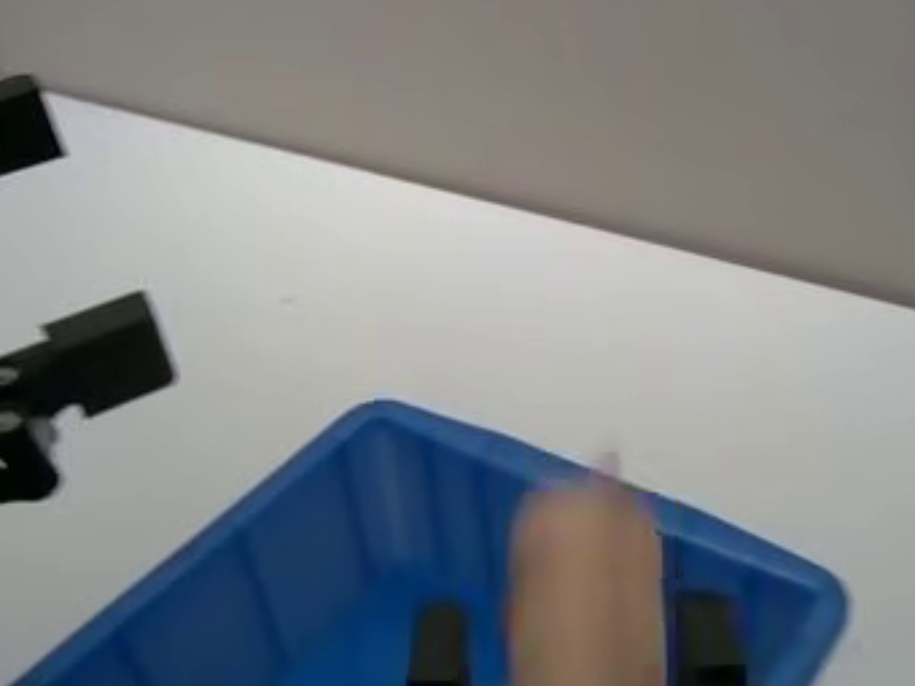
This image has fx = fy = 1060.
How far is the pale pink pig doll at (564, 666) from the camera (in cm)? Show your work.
True size ≈ 2.3 cm
Edge pixels: (509, 668), (663, 665)
Size in pixels = sqrt((663 - 509)^2 + (668 - 665)^2) = 154 px
Depth = focal length * true size / size in pixels = 1060 * 2.3 / 154 = 15.8 cm
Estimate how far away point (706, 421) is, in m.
0.47
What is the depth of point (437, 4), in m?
0.60
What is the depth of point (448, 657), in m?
0.16
